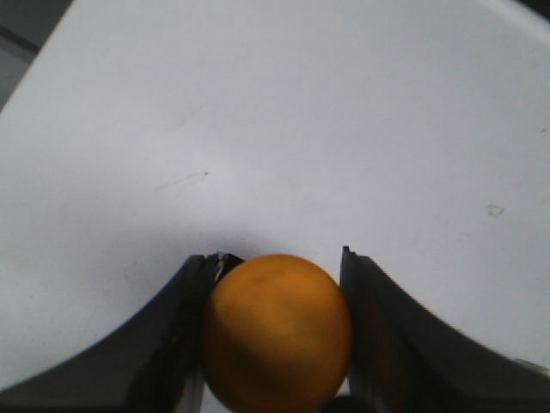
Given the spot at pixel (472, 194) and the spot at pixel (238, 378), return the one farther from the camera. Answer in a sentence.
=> That's the spot at pixel (472, 194).
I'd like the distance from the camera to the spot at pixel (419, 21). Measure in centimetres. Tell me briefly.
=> Around 23.4 centimetres.
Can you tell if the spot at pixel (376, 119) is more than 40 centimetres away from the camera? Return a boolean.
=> False
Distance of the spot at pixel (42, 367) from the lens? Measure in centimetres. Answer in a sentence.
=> It's 17.5 centimetres away.
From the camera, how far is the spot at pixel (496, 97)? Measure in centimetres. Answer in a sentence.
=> The depth is 23.6 centimetres.
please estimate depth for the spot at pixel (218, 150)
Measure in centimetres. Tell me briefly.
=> 20.2 centimetres from the camera.
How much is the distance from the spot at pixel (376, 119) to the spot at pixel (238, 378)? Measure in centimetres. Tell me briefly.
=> Just about 15.8 centimetres.
